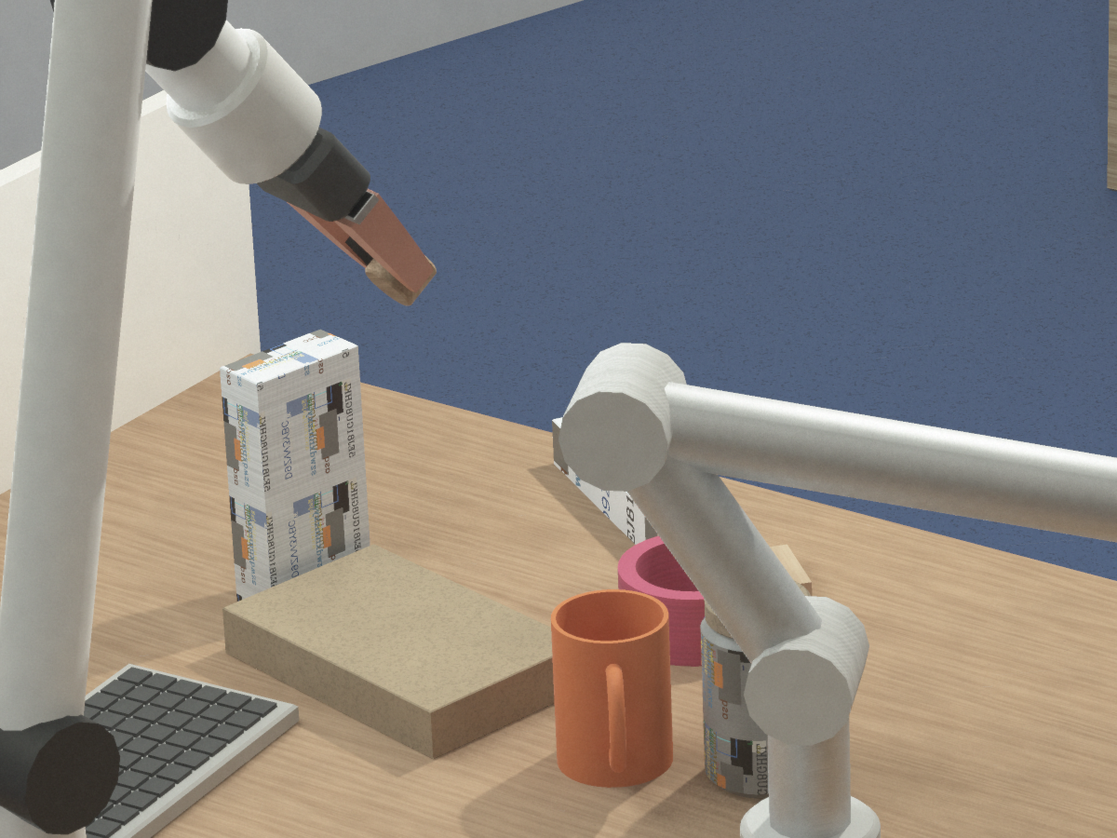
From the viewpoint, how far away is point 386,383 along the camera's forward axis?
5.174m

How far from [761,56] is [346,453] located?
9.613 feet

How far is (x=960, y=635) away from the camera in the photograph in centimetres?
312.1

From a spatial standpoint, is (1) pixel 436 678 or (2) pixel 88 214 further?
(1) pixel 436 678

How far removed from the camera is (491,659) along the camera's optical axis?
9.981 feet

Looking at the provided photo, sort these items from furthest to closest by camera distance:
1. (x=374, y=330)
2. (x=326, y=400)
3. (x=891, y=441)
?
(x=374, y=330)
(x=326, y=400)
(x=891, y=441)

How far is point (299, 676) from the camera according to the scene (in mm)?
3080

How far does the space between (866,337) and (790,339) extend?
8.2 centimetres

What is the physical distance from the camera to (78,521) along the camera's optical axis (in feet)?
8.528

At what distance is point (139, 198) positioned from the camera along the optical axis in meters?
3.427

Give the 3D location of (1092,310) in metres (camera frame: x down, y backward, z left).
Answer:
(-0.118, -5.278, -0.583)

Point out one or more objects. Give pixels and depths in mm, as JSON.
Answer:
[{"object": "box", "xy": [397, 649], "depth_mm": 3060}]

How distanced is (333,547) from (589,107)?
2755 millimetres

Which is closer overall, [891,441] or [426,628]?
[891,441]

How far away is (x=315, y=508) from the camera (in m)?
3.166

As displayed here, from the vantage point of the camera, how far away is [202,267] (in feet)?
11.499

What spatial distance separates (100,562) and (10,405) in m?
0.158

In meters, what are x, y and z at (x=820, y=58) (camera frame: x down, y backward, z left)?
(-0.450, -6.021, -0.327)
